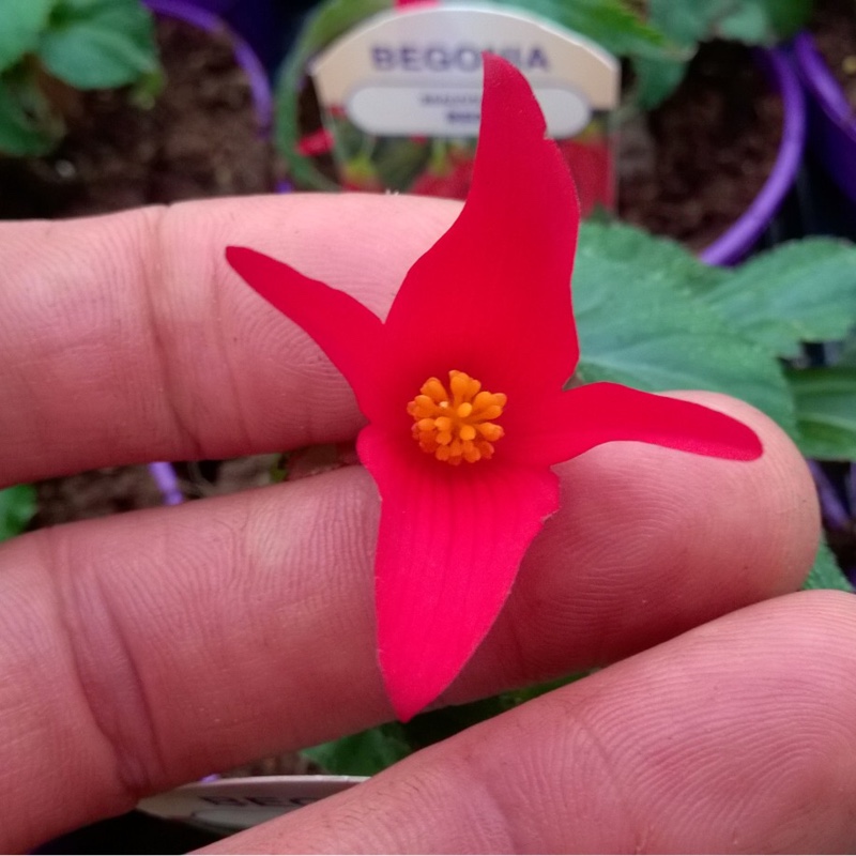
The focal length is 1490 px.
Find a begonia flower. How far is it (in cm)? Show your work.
Position in the image: (478, 397)
Endpoints: (436, 697), (516, 71)
Apparent span = √((516 - 436)² + (697 - 71)²) = 631 px
Physical span ≈ 4.8 cm
Distance from the camera = focal length · physical span / apparent span = 1490 · 4.8 / 631 = 11.3 cm
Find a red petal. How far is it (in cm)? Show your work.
Position in the image: (499, 260)
Endpoints: (473, 376), (528, 83)
Apparent span = √((528 - 473)² + (376 - 83)²) = 298 px
Physical span ≈ 2.3 cm
Distance from the camera = focal length · physical span / apparent span = 1490 · 2.3 / 298 = 11.5 cm
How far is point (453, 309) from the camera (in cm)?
11.6
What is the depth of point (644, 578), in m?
0.125
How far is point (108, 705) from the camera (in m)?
0.129
